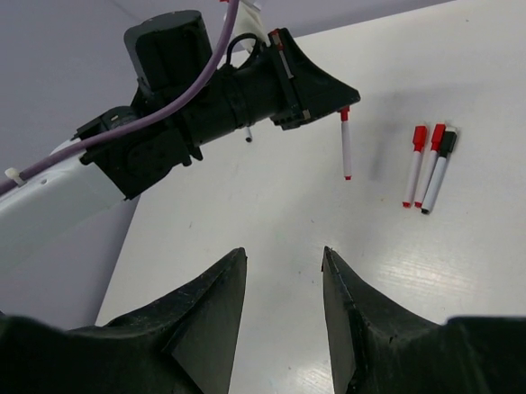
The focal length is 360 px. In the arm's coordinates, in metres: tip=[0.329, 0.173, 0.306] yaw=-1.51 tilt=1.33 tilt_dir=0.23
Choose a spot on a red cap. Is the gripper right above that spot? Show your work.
Red cap: at (421, 130)
Spot straight below the gripper: (457, 321)
Offset right in the picture ≈ -0.001 m
Offset up in the picture ≈ 0.230 m
Picture right, in the arm's axes = (cos(yaw), sin(yaw)) = (cos(-1.51), sin(-1.51)) = (0.061, -0.998)
Picture up, in the arm's axes = (-sin(yaw), cos(yaw)) = (0.998, 0.061)
Move = offset right * picture right + offset up * picture up = -0.001 * (0.061, -0.998) + 0.230 * (0.998, 0.061) = (0.229, 0.015) m
Goal = tip + move = (0.329, 0.173) + (0.229, 0.015) = (0.558, 0.188) m
Distance to move = sqrt(0.229^2 + 0.015^2) = 0.229 m
Lined up (within 0.02 m)? 0.229 >= 0.02, so no
